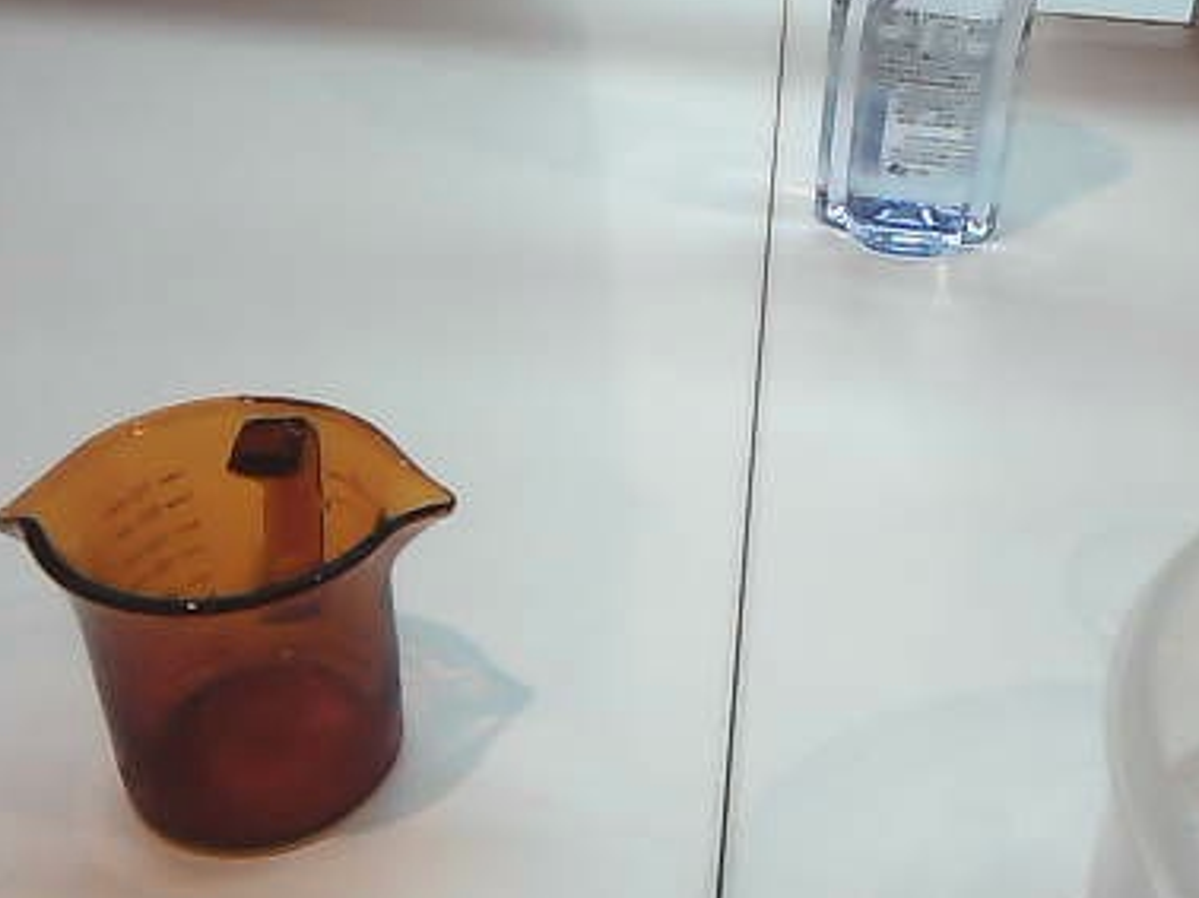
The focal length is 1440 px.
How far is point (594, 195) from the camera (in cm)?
48.6
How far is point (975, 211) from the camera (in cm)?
46.9
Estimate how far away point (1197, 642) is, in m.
0.241
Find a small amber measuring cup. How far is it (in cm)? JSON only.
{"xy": [223, 541], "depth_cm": 27.0}
